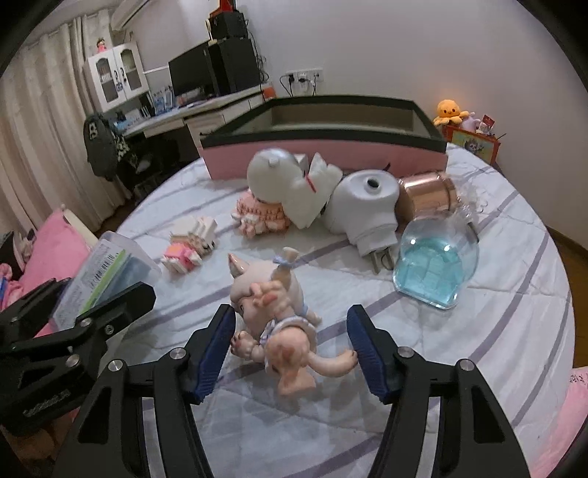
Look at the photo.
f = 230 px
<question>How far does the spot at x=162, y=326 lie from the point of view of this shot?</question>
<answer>13.7 centimeters</answer>
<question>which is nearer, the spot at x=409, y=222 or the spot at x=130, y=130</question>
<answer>the spot at x=409, y=222</answer>
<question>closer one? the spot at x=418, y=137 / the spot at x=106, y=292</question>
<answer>the spot at x=106, y=292</answer>
